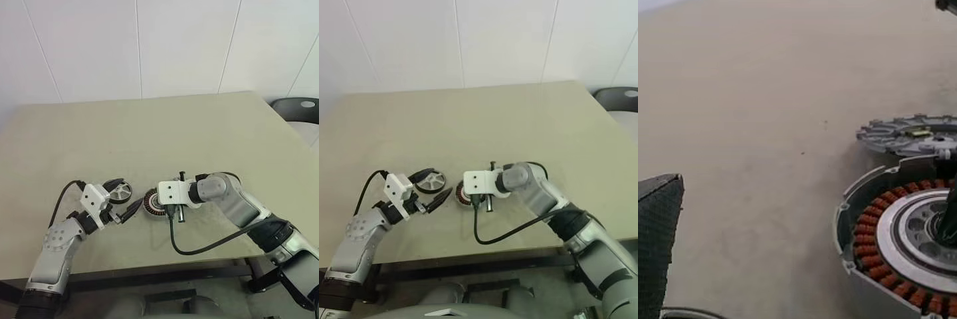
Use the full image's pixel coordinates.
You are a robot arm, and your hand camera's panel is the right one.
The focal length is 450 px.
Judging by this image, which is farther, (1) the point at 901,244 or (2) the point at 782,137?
(2) the point at 782,137

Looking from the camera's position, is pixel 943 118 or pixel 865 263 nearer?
pixel 865 263

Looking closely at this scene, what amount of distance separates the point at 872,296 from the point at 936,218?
4.7 cm

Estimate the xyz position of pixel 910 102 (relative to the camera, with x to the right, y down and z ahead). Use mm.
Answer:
(85, -43, 340)

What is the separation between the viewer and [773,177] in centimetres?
27.7

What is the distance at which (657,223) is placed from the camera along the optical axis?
0.086 meters

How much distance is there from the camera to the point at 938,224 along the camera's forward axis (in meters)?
0.183

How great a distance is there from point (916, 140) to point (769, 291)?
11.2 cm

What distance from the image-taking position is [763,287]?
0.201 m

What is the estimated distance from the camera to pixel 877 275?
6.63 inches

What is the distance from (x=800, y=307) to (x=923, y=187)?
0.257ft

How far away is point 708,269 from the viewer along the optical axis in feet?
0.706

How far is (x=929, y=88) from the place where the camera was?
0.357 meters

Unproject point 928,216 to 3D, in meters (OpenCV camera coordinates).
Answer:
(0.055, 0.024, 0.190)

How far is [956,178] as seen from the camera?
17.7 centimetres

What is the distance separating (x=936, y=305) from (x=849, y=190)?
68 millimetres

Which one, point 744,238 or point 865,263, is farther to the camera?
point 744,238
